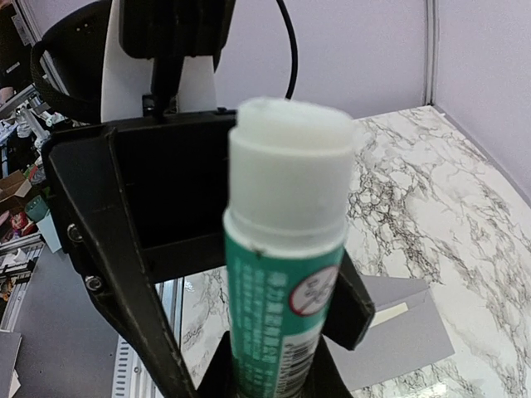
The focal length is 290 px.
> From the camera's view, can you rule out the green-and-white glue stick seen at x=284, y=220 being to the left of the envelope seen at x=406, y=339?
no
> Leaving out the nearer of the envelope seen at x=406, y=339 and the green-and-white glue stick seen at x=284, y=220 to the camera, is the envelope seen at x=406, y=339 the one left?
yes
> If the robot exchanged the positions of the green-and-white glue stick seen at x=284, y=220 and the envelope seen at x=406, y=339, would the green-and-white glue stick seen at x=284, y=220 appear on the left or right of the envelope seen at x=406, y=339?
right
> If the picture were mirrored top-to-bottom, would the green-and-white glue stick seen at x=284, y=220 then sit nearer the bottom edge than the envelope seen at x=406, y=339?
yes
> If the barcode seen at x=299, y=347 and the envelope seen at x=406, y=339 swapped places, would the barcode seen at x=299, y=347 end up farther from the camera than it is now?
yes
